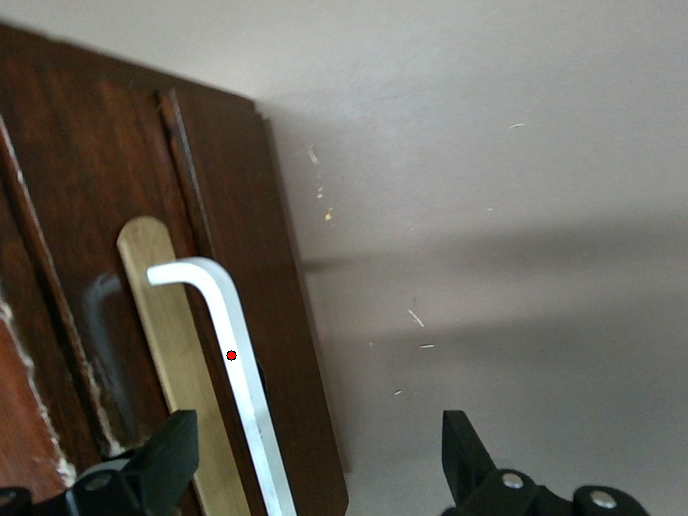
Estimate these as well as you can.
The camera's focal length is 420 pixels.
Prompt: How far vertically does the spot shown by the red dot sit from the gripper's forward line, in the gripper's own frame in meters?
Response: Up by 0.025 meters.

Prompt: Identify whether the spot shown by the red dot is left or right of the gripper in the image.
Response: Left.

